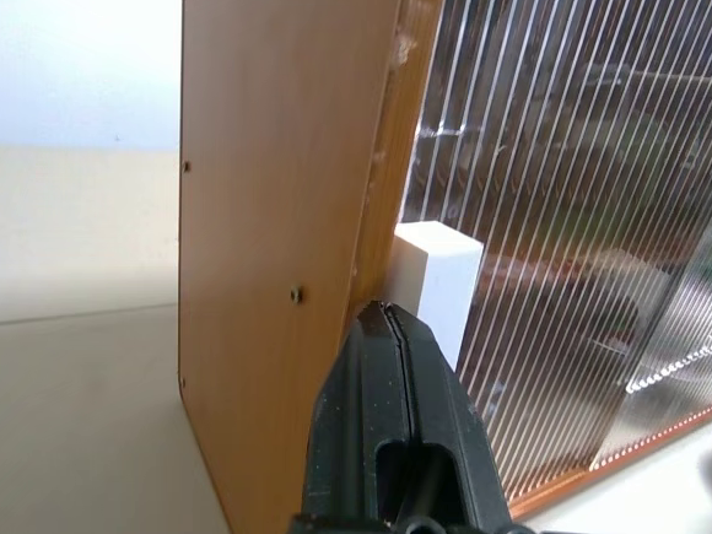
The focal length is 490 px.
**If you stretched a string from the handle at (437,286) straight to pixel (426,22), how long would it be?**
About 5.1 centimetres

**quick q: the handle at (437,286) farther from cam than pixel (279,171)? Return a boolean.**
False

**Depth reading at pixel (255,91)?**
About 13.5 centimetres

**Seen from the camera, which is farther off, pixel (426,22) or pixel (368,440)?**
Pixel (426,22)

**How much farther from the viewer is pixel (587,398) than pixel (305,312)?**
About 8.0 centimetres

**Please determine how far apart pixel (255,91) and pixel (495,435) are.**
About 14.7 centimetres

**What's the camera's distance to pixel (495,435)?**
About 18.3 centimetres

